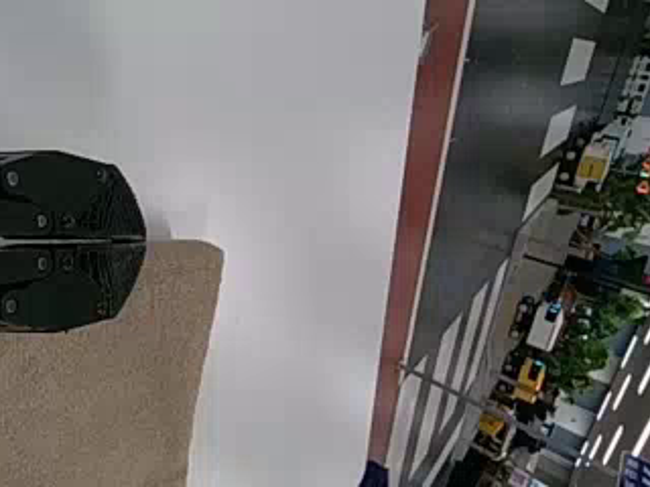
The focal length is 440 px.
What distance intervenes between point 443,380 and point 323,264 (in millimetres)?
4819

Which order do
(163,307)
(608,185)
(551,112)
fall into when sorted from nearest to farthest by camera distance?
1. (163,307)
2. (551,112)
3. (608,185)

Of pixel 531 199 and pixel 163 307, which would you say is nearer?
pixel 163 307

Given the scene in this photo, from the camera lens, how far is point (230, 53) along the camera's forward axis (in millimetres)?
296

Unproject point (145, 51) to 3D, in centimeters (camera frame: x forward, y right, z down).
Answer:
(24.5, -10.4, -11.1)

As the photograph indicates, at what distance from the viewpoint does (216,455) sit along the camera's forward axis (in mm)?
429

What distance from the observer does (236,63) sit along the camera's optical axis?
0.30 m

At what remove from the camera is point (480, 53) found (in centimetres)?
305.4

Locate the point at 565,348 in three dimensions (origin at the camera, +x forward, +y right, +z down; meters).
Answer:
(9.319, 4.896, 2.140)

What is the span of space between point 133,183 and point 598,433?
1140.6 centimetres

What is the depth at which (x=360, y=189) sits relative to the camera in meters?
0.51

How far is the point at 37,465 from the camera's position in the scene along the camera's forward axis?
9.51 inches

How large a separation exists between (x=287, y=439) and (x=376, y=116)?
402 mm

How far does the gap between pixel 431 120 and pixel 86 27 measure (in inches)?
110.10

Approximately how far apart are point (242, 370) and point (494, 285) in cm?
570.8

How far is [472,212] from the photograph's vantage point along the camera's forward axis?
399.0 cm

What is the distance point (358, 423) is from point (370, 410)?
42 mm

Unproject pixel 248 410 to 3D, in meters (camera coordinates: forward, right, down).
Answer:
(0.453, -0.080, 0.174)

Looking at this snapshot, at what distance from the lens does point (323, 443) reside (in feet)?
2.13

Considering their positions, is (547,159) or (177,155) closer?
(177,155)

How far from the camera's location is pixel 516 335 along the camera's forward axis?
310.89 inches

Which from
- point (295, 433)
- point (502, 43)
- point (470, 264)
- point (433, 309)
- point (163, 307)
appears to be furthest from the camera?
point (470, 264)

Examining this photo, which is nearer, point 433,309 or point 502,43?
point 502,43
